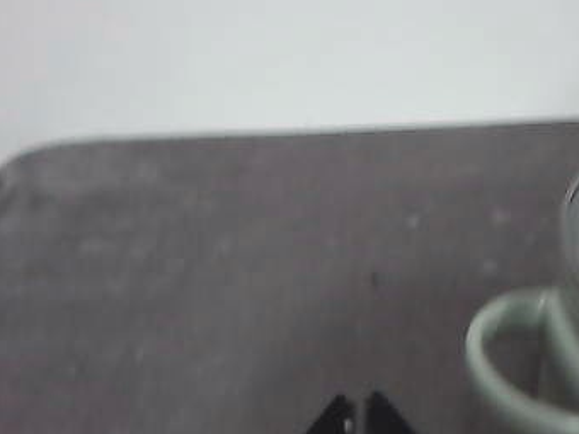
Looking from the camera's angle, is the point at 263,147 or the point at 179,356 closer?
the point at 179,356

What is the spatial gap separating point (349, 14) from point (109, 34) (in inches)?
8.83

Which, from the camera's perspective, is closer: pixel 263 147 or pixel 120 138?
pixel 263 147

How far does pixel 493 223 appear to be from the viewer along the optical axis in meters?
0.56

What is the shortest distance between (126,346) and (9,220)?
0.23 m

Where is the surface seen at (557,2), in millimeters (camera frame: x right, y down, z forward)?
(242, -194, 684)

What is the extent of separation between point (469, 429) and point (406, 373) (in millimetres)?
54

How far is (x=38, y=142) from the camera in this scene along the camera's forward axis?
80.2 cm

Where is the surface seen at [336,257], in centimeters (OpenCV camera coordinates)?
(3.3, 2.9, 54.1)

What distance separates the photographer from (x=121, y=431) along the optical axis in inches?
15.96

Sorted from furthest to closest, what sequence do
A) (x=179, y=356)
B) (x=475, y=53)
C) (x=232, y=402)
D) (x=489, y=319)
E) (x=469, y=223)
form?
(x=475, y=53) > (x=469, y=223) > (x=179, y=356) > (x=232, y=402) > (x=489, y=319)

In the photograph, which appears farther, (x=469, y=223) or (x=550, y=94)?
(x=550, y=94)

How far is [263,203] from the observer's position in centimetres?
63.2

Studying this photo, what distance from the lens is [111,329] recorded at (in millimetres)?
490

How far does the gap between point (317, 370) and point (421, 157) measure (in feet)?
1.02

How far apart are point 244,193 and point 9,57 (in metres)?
0.28

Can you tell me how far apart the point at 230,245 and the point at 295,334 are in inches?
5.02

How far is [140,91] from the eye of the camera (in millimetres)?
767

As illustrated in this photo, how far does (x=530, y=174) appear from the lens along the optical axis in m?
0.63

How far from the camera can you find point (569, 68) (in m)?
0.71

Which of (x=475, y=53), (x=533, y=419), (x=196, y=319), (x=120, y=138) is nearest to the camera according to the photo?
(x=533, y=419)

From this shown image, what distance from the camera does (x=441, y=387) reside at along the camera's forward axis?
406 mm

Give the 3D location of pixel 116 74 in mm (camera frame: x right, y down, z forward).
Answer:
(-163, -136, 762)
